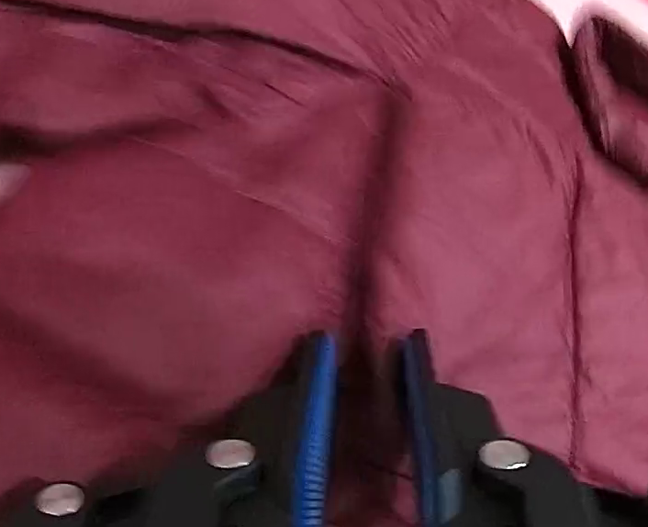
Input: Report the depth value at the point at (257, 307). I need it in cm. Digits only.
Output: 12.0
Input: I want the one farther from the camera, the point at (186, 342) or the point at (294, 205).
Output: point at (294, 205)
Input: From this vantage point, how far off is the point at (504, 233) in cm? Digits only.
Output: 15.9
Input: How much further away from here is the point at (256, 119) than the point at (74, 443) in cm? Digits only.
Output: 5.7
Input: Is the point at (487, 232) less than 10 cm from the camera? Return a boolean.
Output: false
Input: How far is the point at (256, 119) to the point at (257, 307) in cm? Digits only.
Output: 5.5
